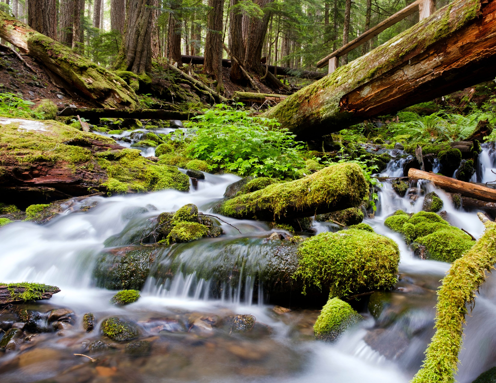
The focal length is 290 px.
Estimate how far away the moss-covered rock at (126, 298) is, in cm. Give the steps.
Edge pixels: (110, 300), (139, 293)
Real span ≈ 34.6 cm
Apparent span = √((139 - 110)² + (300 - 293)²) = 30 px
Distance from the camera = focal length × real span / apparent span = 290 × 34.6 / 30 = 334.5 cm
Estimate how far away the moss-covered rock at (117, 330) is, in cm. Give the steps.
Edge pixels: (102, 322), (137, 335)
Real span ≈ 36.1 cm
Apparent span = √((137 - 102)² + (335 - 322)²) = 37 px
Distance from the camera = focal length × real span / apparent span = 290 × 36.1 / 37 = 282.9 cm
